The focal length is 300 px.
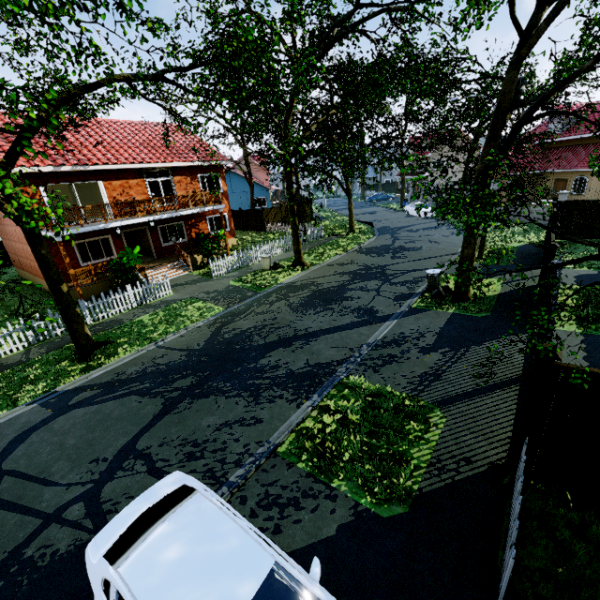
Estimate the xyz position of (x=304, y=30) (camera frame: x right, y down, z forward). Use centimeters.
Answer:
(10, -647, 720)

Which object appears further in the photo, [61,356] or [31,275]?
[31,275]

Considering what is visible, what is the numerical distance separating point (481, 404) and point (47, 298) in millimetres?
21034

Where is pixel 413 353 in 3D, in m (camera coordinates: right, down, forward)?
(3.49, 1.65, 9.18)

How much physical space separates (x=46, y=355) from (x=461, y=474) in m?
13.6

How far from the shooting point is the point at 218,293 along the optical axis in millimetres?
15656

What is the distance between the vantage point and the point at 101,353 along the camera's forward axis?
1098 centimetres

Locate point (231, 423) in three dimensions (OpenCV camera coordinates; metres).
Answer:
(-1.68, 3.01, 7.32)

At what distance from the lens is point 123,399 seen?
850cm

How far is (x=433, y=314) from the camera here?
11477mm

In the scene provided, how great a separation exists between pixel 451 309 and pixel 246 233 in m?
23.3

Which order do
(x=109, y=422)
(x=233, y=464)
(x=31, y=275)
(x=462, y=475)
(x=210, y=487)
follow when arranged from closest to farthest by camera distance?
(x=462, y=475)
(x=210, y=487)
(x=233, y=464)
(x=109, y=422)
(x=31, y=275)

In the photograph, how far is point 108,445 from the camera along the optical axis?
6996 millimetres

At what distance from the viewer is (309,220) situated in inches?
1422

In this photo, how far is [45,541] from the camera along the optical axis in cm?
517

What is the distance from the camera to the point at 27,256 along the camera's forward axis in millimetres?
18156

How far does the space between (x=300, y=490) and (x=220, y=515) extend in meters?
2.12

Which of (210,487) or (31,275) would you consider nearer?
(210,487)

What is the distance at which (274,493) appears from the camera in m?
5.55

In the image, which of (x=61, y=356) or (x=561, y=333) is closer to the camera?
(x=561, y=333)

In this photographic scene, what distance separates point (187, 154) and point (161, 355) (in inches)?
653

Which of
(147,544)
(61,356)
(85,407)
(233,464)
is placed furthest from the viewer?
(61,356)

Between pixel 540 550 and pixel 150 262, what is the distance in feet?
69.1
